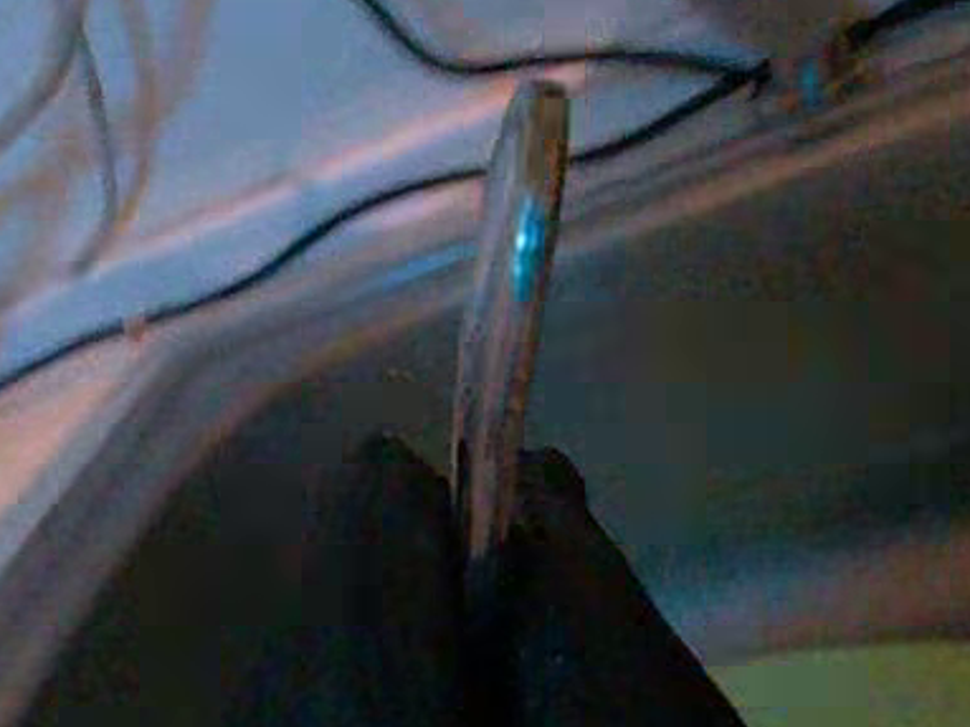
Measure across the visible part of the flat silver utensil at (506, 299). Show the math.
Actual span ≈ 3.7 cm
Opposite edges: (465, 556), (543, 79)
Span in pixels = √((543 - 465)² + (556 - 79)²) = 483 px
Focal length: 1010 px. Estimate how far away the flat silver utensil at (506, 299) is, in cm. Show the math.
Depth = focal length · actual span / span in pixels = 1010 · 3.7 / 483 = 7.7 cm
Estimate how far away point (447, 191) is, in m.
0.420
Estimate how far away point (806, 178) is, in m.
0.316
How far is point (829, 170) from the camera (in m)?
0.314
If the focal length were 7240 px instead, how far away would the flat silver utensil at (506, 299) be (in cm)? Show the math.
Depth = focal length · actual span / span in pixels = 7240 · 3.7 / 483 = 55.5 cm
